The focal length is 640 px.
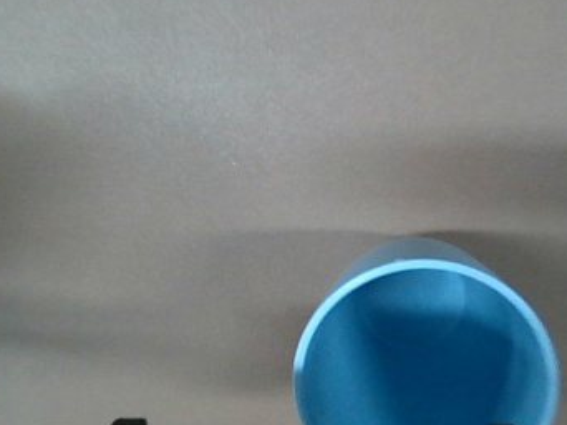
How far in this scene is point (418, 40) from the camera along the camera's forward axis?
0.276m

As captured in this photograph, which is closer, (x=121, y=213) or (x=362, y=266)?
(x=362, y=266)

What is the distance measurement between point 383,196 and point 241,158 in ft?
0.218

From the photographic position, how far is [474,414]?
226mm

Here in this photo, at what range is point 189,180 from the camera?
300 millimetres

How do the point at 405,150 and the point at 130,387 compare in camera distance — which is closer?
the point at 405,150

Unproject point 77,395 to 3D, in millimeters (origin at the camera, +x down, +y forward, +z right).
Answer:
(89, 324, -100)

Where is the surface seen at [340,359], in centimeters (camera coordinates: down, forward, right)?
(5.8, 25.0, 2.3)

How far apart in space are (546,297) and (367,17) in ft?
0.489

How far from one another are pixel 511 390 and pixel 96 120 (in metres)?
0.212

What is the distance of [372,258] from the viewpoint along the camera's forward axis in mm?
224

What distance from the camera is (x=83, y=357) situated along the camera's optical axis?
1.051 feet

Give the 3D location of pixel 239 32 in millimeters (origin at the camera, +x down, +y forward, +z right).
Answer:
(-79, 288, -19)

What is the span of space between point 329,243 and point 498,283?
0.122 meters

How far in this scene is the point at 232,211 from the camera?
0.299 metres

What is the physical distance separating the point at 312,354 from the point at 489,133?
5.21 inches

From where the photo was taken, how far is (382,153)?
0.934 feet

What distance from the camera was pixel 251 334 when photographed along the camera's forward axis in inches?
12.02

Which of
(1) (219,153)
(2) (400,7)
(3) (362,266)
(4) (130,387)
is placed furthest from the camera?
(4) (130,387)

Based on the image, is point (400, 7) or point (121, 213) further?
point (121, 213)

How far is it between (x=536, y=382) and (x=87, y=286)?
0.210m

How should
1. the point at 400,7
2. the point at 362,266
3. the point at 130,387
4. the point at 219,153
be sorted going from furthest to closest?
the point at 130,387 > the point at 219,153 > the point at 400,7 > the point at 362,266

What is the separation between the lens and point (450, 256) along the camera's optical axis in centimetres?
20.4
